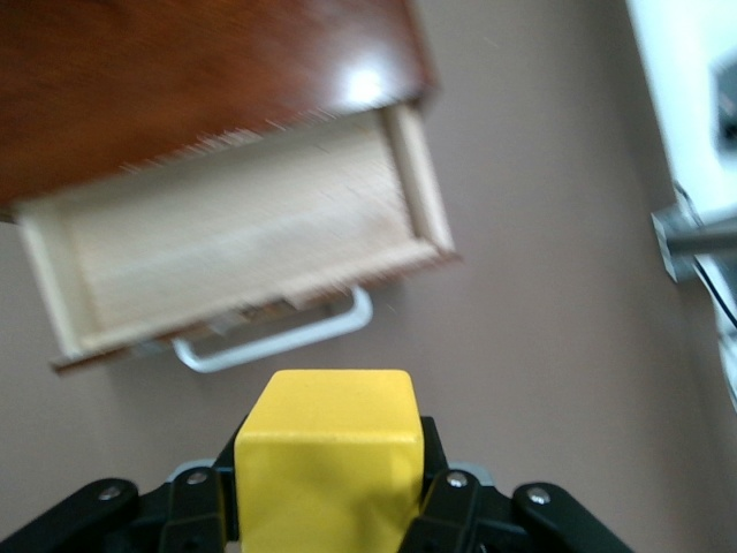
block pixel:
(328, 455)
the open drawer near (235, 259) depth (from camera) (inches):
15.9
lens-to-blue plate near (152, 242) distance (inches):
not found
the spot at (656, 198) depth (from camera) (inches):
23.2
